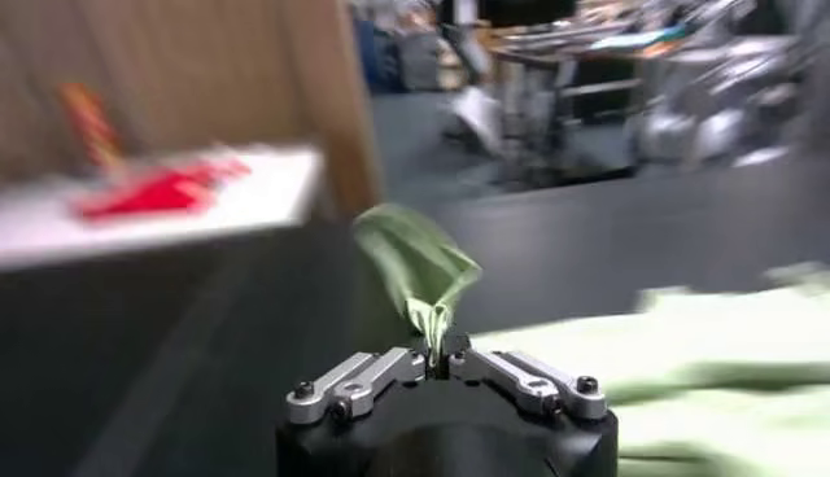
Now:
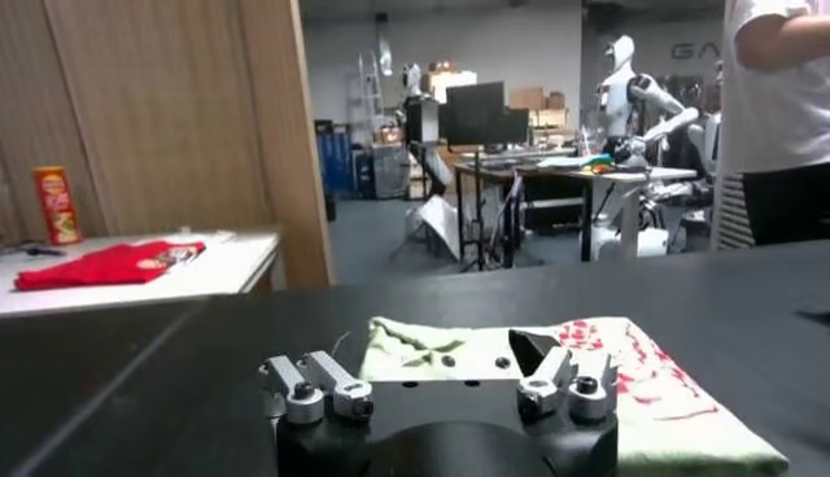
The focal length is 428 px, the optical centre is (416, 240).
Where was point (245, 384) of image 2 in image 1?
[324, 333]
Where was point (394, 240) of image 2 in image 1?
[426, 137]
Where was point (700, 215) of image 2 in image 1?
[777, 97]
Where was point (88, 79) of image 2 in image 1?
out of view
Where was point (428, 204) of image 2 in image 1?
[463, 96]
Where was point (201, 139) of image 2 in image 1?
[224, 41]
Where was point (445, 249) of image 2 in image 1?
[483, 146]
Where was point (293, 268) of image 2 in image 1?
[338, 183]
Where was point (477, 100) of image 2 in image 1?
out of view
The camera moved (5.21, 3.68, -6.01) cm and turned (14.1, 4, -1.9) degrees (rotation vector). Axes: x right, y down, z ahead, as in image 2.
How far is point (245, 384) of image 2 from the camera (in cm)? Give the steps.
Match in image 1: (324, 333)
Lens distortion: small
Corrected for the turn = (324, 333) rotated by (-14.1, -4, 1.9) degrees = (277, 451)
Parallax in y = 451 - 384 = 67 px
Pixels from centre = 451 - 240 = 211 px
Depth = (focal length · move down - pixels from centre · move ahead) / parallax = (428 · 3.68 - 211 · (-6.01)) / 67 = (1575.04 - (-1268.11)) / 67 = 2843.15 / 67 = 42.4 cm
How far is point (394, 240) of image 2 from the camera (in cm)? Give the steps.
Match in image 1: (426, 137)
Lens distortion: small
Corrected for the turn = (426, 137) rotated by (-14.1, -4, 1.9) degrees = (398, 244)
Parallax in x = 398 - 394 = 4 px, too small to triangulate
Depth ≈ 411.6 cm
